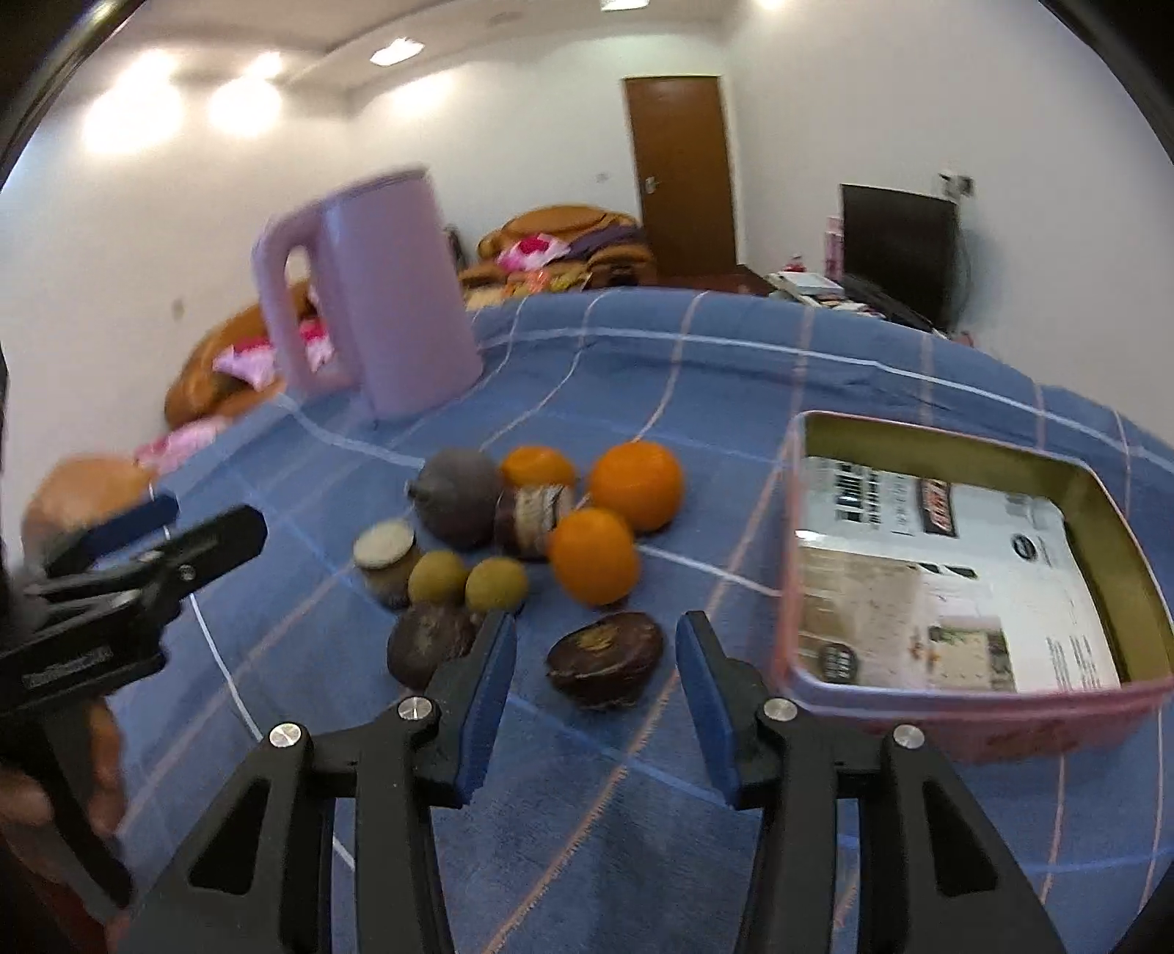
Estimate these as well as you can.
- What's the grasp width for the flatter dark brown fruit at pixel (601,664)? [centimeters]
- Maybe 3.8 cm.
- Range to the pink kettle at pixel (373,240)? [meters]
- I'd say 0.278 m.
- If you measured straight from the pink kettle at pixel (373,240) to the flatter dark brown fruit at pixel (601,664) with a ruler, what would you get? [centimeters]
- Best guess: 34.2 cm.
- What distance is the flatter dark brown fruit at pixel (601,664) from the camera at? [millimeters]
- About 139 mm.
